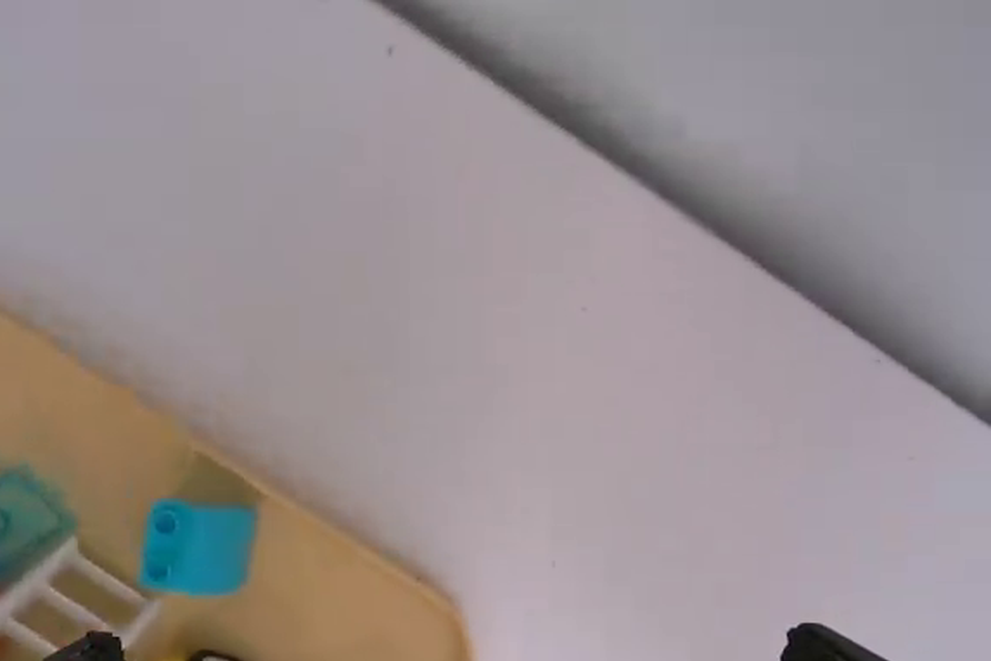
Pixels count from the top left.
Operator: What would you say the width of the bright blue block is?
Robot: ~4.0cm
Operator: What depth would a depth sensor at the camera report for the bright blue block?
Robot: ~24.6cm
